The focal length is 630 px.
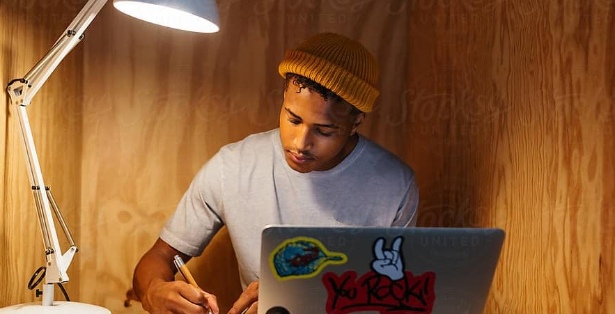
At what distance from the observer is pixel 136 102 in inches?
80.6

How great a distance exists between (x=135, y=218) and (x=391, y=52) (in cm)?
102

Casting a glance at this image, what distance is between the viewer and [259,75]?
6.91 ft

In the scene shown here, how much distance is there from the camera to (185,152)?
2.07m

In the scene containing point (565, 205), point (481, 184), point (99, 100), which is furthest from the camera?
point (99, 100)

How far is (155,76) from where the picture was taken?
2062 millimetres

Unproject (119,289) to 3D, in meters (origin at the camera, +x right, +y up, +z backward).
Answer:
(-0.62, -0.44, -2.06)

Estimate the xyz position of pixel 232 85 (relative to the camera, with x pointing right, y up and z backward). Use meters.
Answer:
(-0.25, 0.24, -2.09)

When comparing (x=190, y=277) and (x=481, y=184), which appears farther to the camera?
(x=481, y=184)

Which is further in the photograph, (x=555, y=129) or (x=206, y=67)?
(x=206, y=67)

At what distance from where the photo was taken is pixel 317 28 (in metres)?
2.11

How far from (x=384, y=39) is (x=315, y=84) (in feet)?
2.12

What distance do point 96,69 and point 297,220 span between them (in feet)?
2.77

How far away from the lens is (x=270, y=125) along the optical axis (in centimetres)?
211

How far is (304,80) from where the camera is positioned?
1.61 m

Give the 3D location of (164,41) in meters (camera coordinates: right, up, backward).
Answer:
(-0.47, 0.38, -2.07)

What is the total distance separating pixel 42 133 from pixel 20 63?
22 cm

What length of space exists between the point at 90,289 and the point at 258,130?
30.0 inches

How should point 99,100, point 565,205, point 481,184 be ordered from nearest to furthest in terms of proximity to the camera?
point 565,205, point 481,184, point 99,100

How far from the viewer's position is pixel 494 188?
62.5 inches

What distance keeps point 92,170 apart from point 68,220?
0.19 metres

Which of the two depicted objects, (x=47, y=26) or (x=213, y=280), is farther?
(x=213, y=280)

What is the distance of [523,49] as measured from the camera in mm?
1444
